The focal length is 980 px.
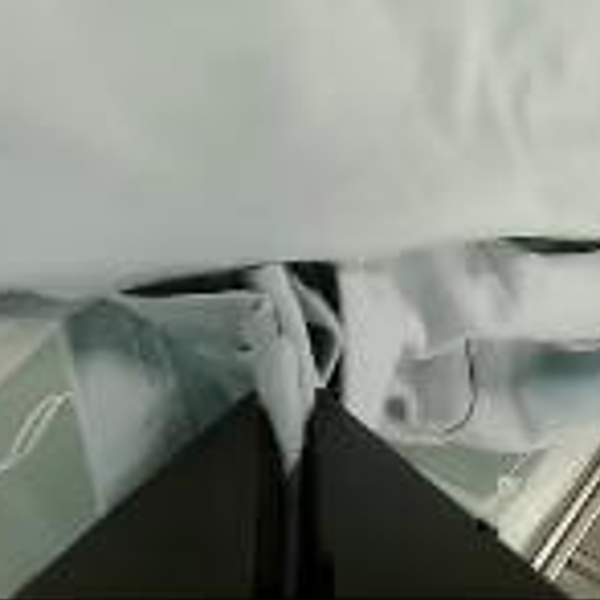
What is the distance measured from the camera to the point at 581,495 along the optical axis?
516 mm

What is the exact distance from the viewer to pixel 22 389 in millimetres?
247

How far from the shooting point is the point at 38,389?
251mm

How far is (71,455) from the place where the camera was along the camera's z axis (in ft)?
0.867

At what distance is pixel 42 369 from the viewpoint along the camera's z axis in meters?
0.250

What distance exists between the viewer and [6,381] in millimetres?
243
